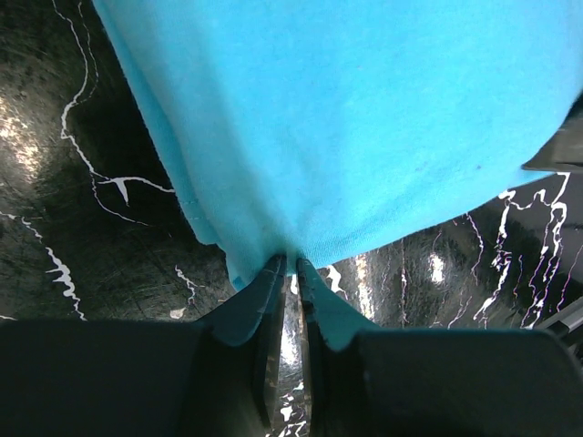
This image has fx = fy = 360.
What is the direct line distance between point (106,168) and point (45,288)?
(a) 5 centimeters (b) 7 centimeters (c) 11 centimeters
a
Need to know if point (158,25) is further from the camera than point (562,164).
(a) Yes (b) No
b
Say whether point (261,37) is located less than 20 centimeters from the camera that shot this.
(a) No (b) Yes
b
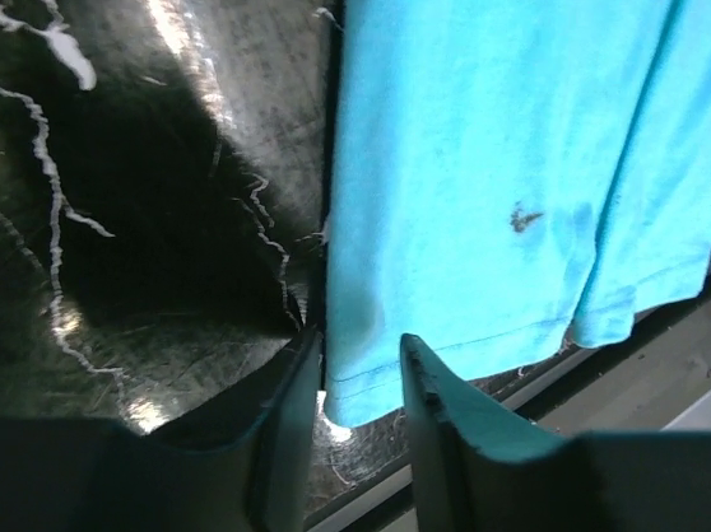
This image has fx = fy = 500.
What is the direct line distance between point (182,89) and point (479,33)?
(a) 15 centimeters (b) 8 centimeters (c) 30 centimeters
b
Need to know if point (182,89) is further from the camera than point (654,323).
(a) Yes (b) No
b
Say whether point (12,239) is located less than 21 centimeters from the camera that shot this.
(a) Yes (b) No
a
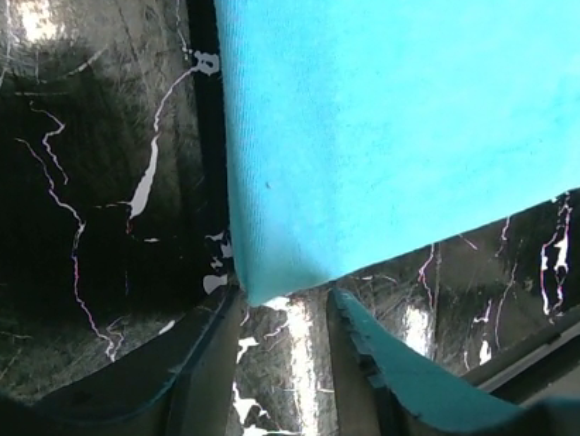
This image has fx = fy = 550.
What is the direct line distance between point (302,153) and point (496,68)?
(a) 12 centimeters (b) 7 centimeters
b
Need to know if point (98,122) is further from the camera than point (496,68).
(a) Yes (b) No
b
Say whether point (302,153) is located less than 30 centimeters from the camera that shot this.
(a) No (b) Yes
b
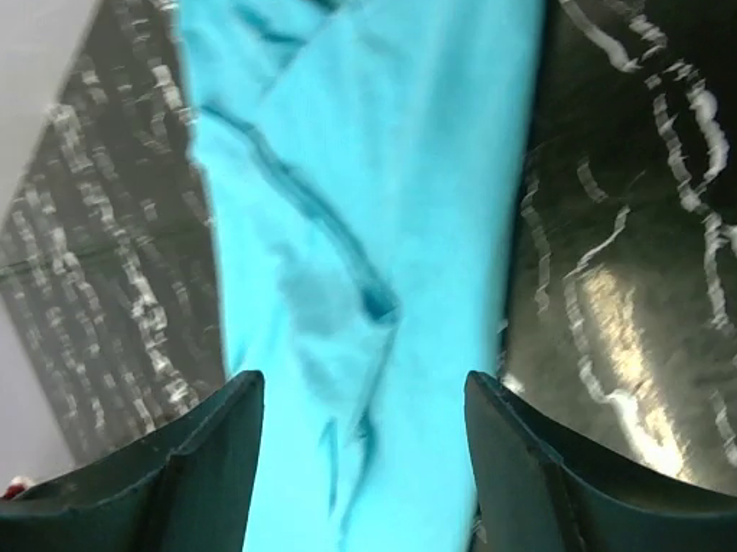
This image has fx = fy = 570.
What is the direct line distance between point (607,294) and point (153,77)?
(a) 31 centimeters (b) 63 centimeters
a
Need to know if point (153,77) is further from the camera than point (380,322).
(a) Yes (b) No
a
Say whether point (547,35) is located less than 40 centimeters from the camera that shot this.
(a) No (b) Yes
b
